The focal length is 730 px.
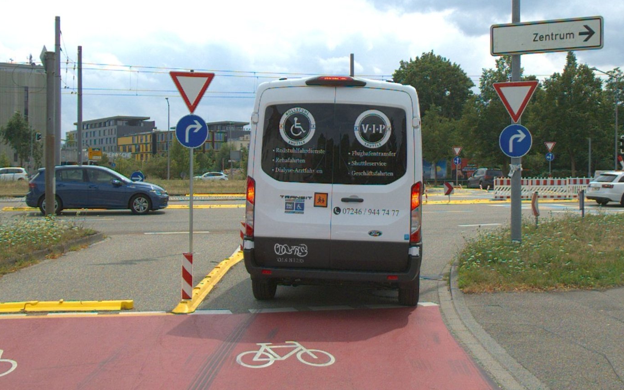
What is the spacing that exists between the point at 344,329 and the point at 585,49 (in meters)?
8.19

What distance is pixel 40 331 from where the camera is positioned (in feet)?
22.9

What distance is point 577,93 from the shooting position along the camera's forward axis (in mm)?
65571

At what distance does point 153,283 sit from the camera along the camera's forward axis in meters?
10.0

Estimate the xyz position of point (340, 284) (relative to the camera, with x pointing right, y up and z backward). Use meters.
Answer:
(0.34, -1.01, -8.76)

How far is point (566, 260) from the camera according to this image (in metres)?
11.7

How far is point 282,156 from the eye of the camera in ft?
25.8

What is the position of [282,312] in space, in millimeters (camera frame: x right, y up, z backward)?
(-325, -1227, -8105)

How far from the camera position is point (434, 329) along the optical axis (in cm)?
739

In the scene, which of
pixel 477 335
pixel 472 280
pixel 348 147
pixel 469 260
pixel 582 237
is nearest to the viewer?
pixel 477 335

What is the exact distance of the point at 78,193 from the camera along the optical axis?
2249 centimetres

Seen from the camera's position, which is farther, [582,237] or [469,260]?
[582,237]

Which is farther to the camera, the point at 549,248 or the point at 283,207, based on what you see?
the point at 549,248

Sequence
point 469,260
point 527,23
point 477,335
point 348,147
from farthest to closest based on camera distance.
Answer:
1. point 527,23
2. point 469,260
3. point 348,147
4. point 477,335

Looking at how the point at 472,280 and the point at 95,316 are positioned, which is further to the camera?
the point at 472,280

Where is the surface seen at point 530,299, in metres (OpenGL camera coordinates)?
(2.67, -1.22, -8.91)

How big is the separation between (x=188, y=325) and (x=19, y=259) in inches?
204

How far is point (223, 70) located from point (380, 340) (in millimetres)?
7814

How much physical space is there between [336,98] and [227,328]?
8.29ft

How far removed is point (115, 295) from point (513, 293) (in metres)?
5.01

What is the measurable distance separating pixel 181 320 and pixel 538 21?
8966mm

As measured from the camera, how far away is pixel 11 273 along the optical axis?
10698 millimetres

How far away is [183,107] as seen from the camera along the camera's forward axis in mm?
13883
